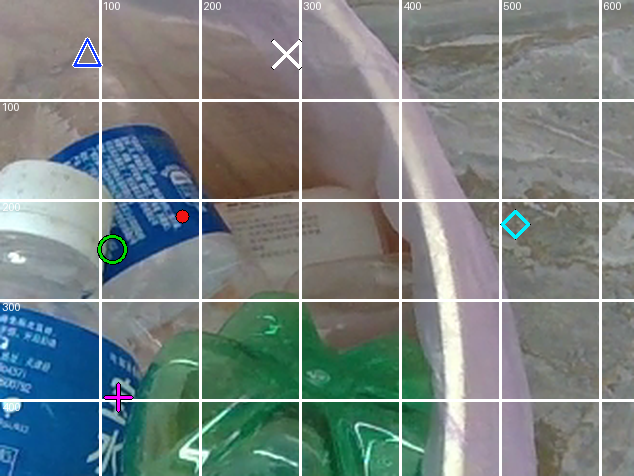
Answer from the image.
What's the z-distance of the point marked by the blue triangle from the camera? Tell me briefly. 24.1cm.
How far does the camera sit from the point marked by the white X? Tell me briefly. Close to 19.3cm.
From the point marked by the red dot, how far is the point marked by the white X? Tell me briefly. roughly 5.4cm
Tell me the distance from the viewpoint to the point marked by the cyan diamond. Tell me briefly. Around 42.4cm.
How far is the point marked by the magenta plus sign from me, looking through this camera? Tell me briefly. Maybe 15.8cm.
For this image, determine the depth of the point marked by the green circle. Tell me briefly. Approximately 20.2cm.
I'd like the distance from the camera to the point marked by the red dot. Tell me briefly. Looks like 21.1cm.
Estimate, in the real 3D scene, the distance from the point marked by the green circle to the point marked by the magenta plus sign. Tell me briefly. About 5.5cm, straight-line.
